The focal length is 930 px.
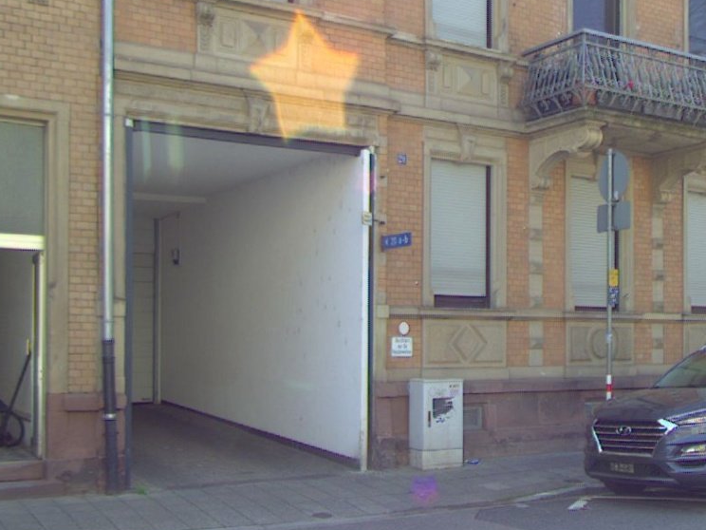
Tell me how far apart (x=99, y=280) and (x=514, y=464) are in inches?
208

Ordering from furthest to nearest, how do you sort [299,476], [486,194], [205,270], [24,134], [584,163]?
[205,270], [584,163], [486,194], [299,476], [24,134]

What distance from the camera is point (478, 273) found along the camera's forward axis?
41.0 ft

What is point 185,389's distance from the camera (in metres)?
16.4

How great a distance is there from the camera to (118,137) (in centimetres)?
984

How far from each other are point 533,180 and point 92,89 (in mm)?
5889

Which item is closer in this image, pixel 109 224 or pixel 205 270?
pixel 109 224

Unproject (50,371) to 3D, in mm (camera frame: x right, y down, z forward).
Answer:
(-2988, 1030, 9369)

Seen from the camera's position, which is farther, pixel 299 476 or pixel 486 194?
pixel 486 194

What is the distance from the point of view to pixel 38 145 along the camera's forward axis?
9626 mm

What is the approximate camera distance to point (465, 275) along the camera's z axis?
40.6 ft

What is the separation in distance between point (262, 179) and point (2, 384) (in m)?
4.46

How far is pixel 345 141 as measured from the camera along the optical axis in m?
11.4

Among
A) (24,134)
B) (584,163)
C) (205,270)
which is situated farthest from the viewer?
(205,270)

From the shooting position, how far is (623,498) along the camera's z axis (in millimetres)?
9209

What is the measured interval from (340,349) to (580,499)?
3580 millimetres

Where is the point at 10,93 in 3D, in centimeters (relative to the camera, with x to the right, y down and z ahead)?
(-333, -159, 940)

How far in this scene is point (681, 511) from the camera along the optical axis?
8383mm

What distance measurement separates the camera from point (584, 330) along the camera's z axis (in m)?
13.2

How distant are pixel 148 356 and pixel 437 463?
27.6ft

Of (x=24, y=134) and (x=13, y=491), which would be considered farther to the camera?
(x=24, y=134)

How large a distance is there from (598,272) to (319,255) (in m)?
4.33

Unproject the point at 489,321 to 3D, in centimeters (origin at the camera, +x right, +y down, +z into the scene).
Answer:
(181, 73, 1226)
